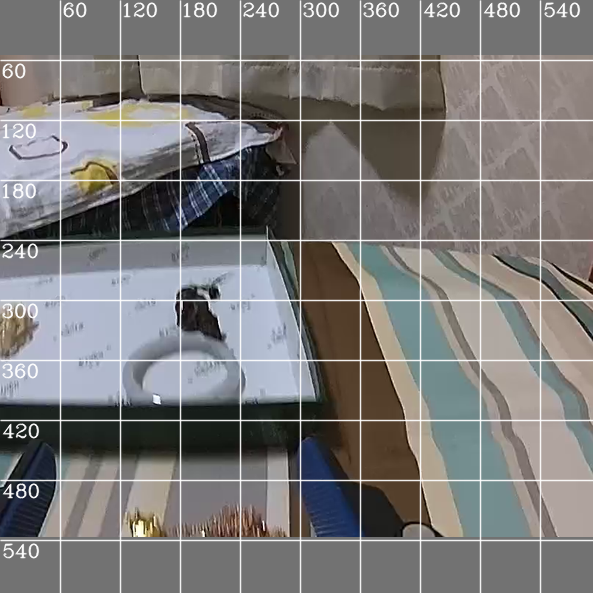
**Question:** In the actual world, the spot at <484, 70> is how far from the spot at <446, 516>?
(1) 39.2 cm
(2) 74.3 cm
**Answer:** (2) 74.3 cm

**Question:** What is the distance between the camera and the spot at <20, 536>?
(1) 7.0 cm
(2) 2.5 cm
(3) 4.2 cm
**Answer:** (1) 7.0 cm

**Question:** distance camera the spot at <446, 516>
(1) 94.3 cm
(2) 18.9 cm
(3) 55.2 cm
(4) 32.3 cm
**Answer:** (2) 18.9 cm

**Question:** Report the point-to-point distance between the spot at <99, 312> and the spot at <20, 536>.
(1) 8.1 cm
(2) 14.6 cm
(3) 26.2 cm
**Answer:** (3) 26.2 cm

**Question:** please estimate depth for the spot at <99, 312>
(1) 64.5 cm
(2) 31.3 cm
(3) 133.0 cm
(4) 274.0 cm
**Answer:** (2) 31.3 cm

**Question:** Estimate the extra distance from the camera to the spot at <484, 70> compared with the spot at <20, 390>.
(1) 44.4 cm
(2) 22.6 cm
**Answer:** (1) 44.4 cm

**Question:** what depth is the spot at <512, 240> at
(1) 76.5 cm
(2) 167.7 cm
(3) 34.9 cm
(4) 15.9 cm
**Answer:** (1) 76.5 cm

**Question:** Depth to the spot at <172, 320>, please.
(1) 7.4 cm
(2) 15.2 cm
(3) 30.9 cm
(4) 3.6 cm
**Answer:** (3) 30.9 cm

